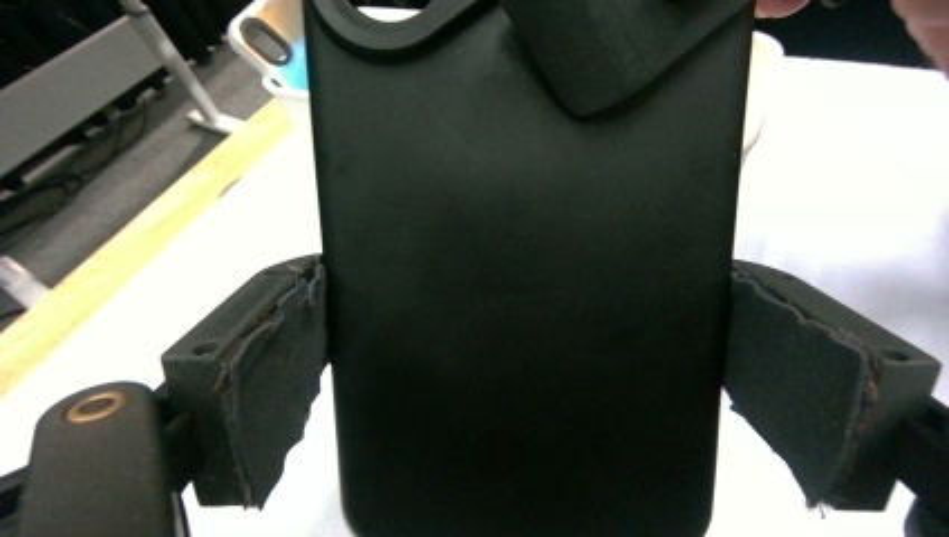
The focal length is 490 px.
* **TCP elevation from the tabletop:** 0.140m
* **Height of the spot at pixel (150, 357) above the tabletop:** 0.000m
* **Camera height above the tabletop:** 0.235m
